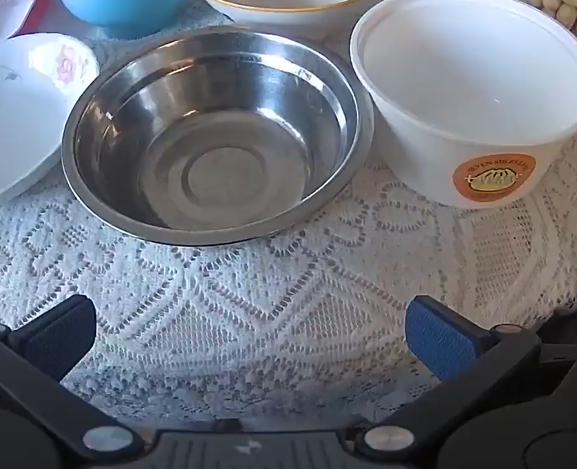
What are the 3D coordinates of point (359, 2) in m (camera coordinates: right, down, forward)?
(0.051, -0.158, 0.297)

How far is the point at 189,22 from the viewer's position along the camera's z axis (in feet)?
1.31

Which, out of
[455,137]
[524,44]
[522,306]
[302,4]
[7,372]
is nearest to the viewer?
[7,372]

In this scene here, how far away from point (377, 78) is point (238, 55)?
9.4 cm

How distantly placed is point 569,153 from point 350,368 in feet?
0.75

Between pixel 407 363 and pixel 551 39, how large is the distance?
0.21m

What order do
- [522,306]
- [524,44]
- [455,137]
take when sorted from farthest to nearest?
1. [524,44]
2. [522,306]
3. [455,137]

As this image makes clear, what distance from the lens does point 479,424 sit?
6.1cm

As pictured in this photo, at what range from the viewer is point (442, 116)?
31.7 cm

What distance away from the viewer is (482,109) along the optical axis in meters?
0.32

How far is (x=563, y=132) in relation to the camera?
0.652 feet

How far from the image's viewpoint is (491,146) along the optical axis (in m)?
0.21

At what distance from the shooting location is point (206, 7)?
16.13 inches

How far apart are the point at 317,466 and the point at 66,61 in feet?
1.20

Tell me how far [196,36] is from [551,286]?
0.890ft

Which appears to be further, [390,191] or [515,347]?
[390,191]

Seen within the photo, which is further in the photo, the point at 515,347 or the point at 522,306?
the point at 522,306

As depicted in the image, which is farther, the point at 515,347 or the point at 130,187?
the point at 130,187

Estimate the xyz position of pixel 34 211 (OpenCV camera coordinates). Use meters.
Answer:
(-0.168, -0.012, 0.284)

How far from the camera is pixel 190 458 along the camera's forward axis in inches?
2.15

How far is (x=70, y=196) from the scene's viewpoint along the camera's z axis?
0.954ft

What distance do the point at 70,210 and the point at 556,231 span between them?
1.012 ft

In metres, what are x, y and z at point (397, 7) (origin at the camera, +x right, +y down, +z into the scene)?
(0.072, -0.143, 0.275)
